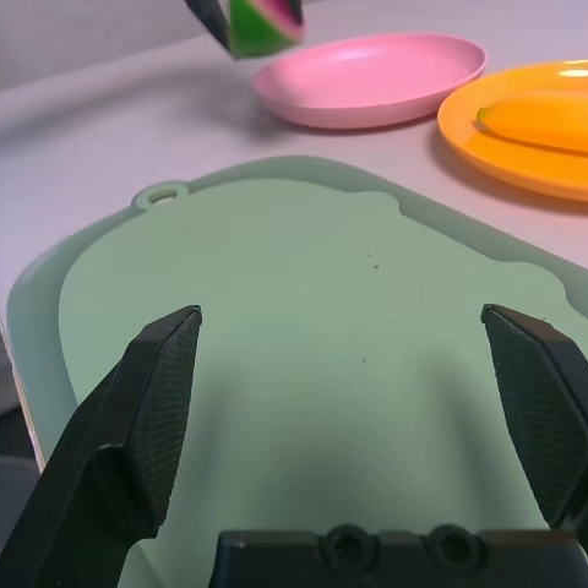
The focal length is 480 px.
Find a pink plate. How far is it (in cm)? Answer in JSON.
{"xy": [377, 80], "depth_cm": 42.4}
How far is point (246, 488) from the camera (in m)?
0.153
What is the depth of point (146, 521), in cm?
8.8
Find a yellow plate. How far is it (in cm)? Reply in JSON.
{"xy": [555, 172], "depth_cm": 26.8}
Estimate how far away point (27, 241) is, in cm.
30.0
